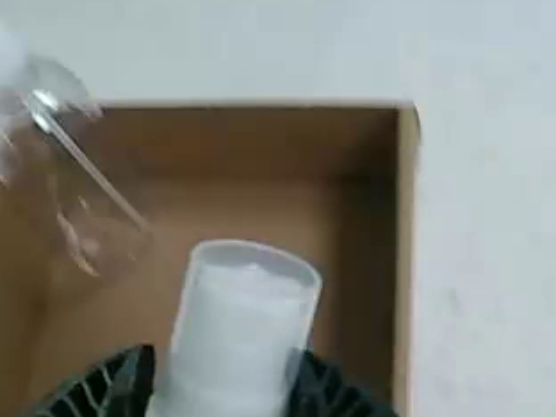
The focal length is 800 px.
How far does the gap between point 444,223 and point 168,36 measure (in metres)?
0.186

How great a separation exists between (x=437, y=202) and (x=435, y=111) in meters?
0.052

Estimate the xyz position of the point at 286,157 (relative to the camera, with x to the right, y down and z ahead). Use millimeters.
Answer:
(3, -22, 363)

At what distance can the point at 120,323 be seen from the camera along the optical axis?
351mm

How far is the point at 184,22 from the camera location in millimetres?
447

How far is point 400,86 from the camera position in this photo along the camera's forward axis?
1.335ft

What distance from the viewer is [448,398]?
318 millimetres

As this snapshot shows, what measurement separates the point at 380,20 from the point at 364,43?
0.64 inches

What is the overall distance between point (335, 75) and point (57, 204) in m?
0.160

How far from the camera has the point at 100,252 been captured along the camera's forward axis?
14.29 inches

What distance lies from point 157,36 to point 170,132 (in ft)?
0.362

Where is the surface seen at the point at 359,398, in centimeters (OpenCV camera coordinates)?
(1.2, 2.9, 12.1)

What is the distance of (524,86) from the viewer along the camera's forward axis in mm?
394

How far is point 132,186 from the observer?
0.368 meters

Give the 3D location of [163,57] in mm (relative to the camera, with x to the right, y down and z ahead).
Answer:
(-62, -80, 437)

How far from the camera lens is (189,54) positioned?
0.435 m

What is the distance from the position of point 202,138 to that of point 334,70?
0.097m

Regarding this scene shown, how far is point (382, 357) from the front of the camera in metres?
0.330
